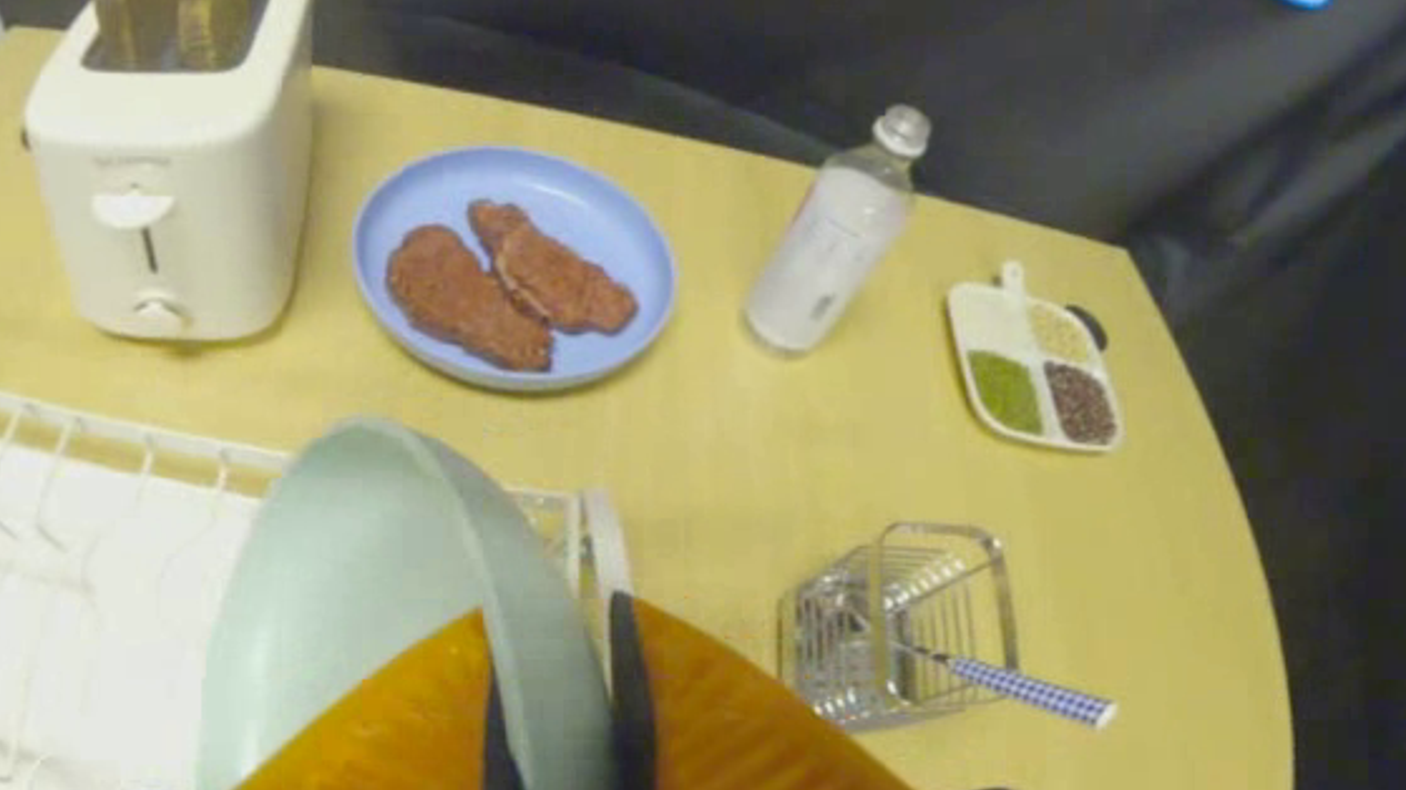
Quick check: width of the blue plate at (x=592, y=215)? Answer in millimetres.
204 millimetres.
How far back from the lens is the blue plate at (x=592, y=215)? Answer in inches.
22.6 inches.
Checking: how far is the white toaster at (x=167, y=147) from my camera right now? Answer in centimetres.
32.7 centimetres.
